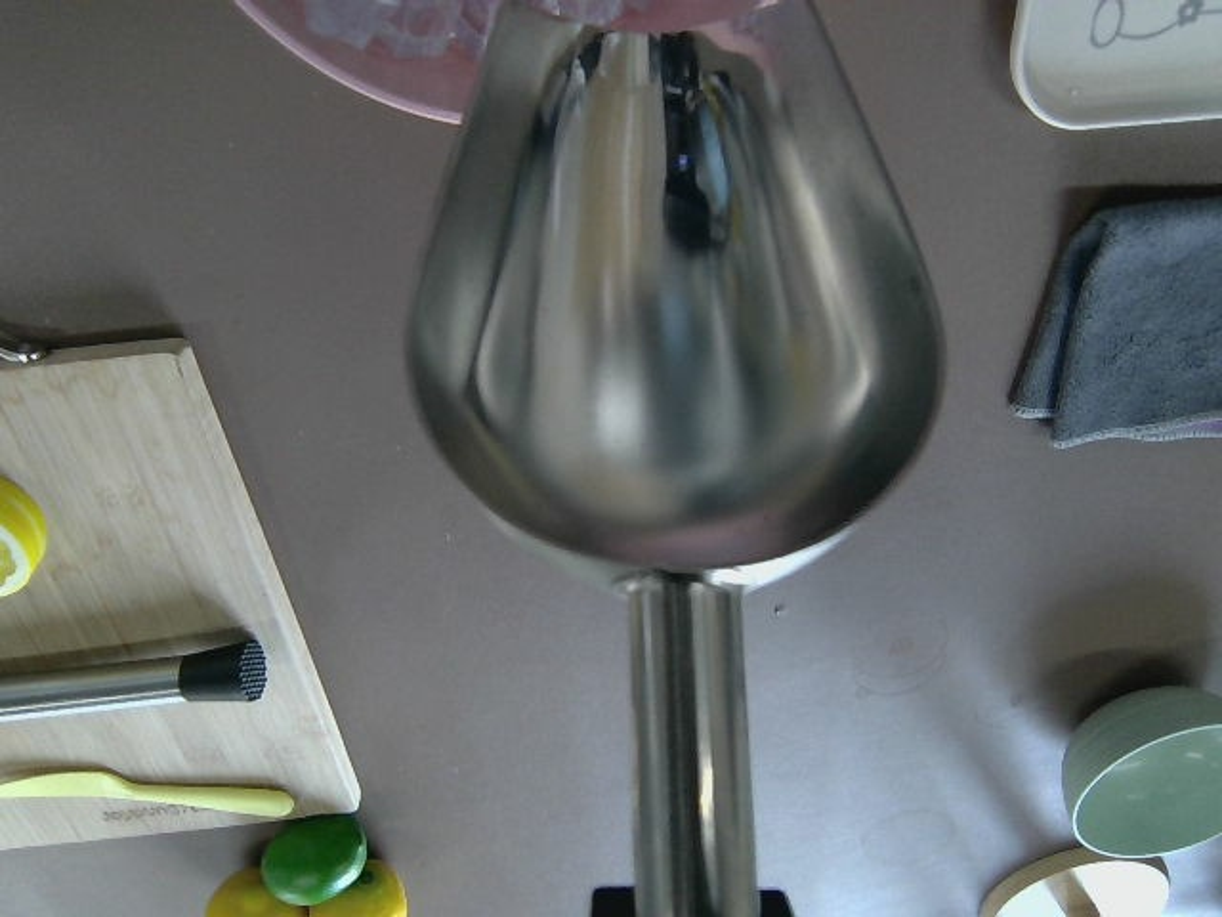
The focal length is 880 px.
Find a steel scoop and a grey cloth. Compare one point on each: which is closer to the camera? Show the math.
Steel scoop: at (676, 348), depth ≈ 13.5 cm
Grey cloth: at (1127, 348), depth ≈ 42.0 cm
Comparison: 13.5 < 42.0
Closer to the camera: steel scoop
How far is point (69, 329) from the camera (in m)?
0.387
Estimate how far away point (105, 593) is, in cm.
44.9
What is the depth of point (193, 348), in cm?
39.6
